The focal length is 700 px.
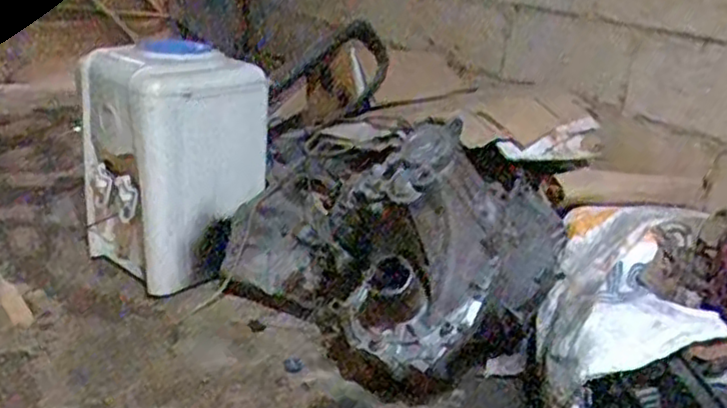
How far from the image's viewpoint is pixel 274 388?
1.26m

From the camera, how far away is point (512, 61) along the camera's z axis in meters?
1.74

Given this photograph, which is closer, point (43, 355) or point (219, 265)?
point (43, 355)

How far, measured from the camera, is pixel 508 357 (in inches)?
48.00

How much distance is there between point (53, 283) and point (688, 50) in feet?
4.30

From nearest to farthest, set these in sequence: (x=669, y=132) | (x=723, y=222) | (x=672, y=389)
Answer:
(x=672, y=389) → (x=723, y=222) → (x=669, y=132)

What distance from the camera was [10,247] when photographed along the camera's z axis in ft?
5.32

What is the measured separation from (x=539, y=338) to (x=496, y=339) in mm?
89

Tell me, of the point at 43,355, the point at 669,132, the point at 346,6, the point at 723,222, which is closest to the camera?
the point at 723,222

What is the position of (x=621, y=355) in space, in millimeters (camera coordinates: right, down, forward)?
(375, 221, 1015)

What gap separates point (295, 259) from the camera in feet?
4.58

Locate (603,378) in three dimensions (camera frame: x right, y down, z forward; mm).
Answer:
(338, 246, 982)

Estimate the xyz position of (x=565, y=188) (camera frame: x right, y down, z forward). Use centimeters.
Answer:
(40.2, -3.1, 138.8)

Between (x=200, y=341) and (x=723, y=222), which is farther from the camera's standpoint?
(x=200, y=341)

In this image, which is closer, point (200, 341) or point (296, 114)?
point (200, 341)

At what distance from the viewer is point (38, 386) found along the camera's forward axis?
1.21 m

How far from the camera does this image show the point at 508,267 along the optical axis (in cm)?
122.1

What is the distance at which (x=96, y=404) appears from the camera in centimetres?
118.5

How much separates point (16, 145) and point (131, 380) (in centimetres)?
122.4

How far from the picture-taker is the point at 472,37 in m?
1.89

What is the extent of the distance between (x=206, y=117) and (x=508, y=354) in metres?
0.73

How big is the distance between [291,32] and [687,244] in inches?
60.28

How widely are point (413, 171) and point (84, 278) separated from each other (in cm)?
82.4
